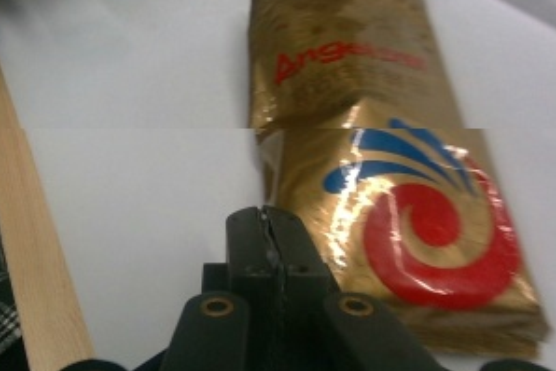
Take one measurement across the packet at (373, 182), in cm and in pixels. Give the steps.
Real size ≈ 6.8 cm
Edges: (291, 211), (483, 144)
Apparent size = √((483 − 291)² + (211 − 144)²) = 203 px
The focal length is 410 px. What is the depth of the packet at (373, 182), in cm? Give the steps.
Depth = focal length × real size ÷ apparent size = 410 × 6.8 ÷ 203 = 13.7 cm
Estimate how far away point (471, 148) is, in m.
0.13
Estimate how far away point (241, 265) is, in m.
0.08
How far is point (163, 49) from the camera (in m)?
0.23
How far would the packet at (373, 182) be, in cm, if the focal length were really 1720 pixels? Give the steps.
Depth = focal length × real size ÷ apparent size = 1720 × 6.8 ÷ 203 = 57.6 cm
